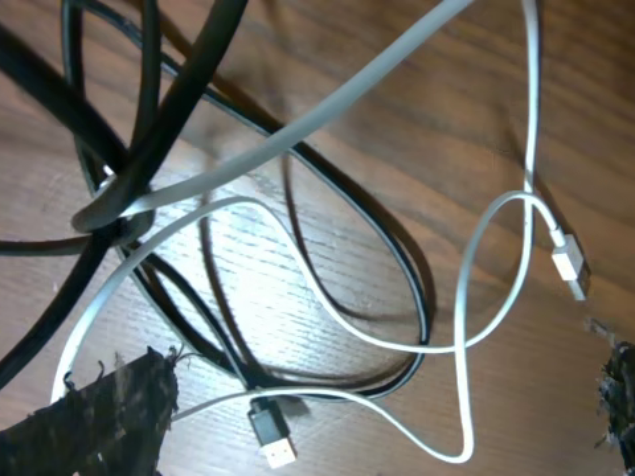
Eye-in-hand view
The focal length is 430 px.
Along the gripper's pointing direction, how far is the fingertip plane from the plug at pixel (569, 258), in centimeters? 8.8 centimeters.
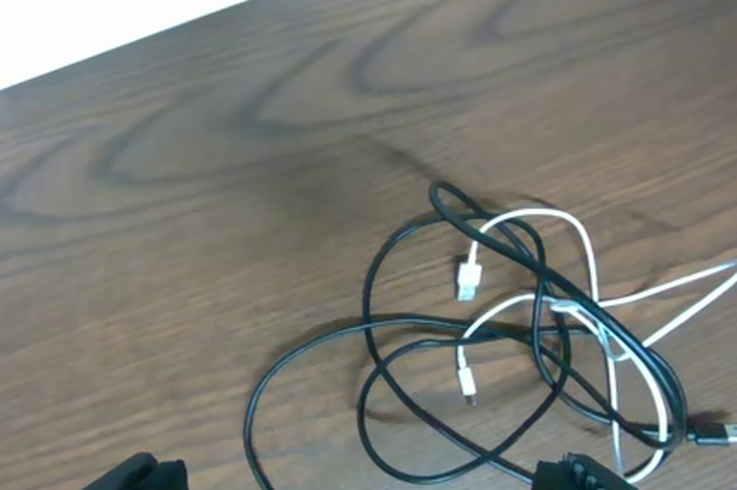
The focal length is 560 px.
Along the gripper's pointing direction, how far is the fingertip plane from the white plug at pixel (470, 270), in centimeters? 28.0 centimeters.
